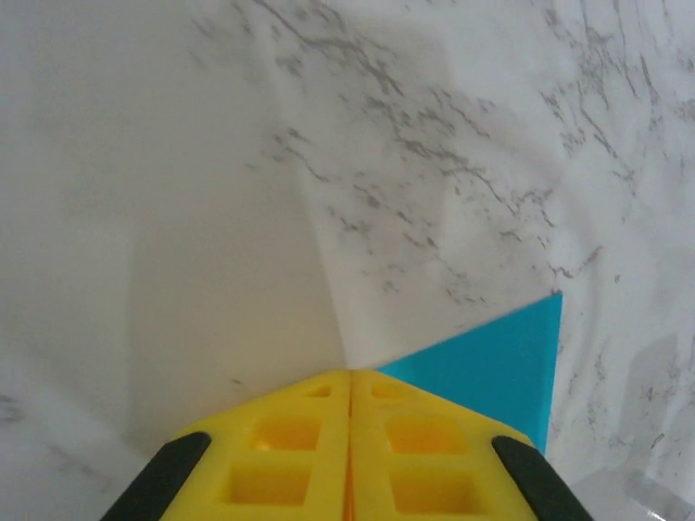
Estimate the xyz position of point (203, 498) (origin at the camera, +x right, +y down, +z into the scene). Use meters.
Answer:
(-0.017, 0.028, 0.050)

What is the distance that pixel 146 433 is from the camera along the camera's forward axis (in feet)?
0.233

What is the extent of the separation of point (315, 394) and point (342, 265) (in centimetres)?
2.5

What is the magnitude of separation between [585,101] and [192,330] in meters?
0.120

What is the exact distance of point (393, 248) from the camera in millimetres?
92

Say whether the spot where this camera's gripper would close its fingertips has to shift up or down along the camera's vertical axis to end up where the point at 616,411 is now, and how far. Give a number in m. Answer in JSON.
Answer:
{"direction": "down", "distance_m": 0.037}

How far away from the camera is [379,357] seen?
0.318 ft

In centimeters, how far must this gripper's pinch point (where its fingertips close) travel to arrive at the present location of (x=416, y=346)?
2.0

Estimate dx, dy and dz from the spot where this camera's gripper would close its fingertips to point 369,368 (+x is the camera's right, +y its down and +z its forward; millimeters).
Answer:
(4, -5, 1)

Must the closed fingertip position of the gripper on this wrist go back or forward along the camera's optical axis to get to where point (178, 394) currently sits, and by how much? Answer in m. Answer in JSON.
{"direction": "back", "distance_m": 0.022}

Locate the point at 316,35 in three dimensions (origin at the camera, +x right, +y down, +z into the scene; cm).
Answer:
(-0.5, -3.8, 7.2)

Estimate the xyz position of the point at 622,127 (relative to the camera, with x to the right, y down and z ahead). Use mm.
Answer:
(88, -42, 134)

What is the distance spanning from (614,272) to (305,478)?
0.469 feet

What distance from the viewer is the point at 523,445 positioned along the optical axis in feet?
0.200

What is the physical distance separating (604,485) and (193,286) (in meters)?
0.215

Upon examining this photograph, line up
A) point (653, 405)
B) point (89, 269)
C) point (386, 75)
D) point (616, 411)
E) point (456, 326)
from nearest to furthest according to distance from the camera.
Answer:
1. point (89, 269)
2. point (386, 75)
3. point (456, 326)
4. point (616, 411)
5. point (653, 405)

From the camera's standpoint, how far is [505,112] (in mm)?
103

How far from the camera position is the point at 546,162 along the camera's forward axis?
0.116 metres

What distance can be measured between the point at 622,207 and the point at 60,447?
0.168 m

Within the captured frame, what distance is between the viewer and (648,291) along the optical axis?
0.174 metres

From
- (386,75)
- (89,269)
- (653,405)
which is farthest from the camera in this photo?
(653,405)

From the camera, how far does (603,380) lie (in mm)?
168

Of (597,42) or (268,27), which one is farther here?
(597,42)

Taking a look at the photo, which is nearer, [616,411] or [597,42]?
[597,42]

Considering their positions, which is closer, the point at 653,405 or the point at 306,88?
the point at 306,88

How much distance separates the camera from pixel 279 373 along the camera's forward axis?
0.083 m
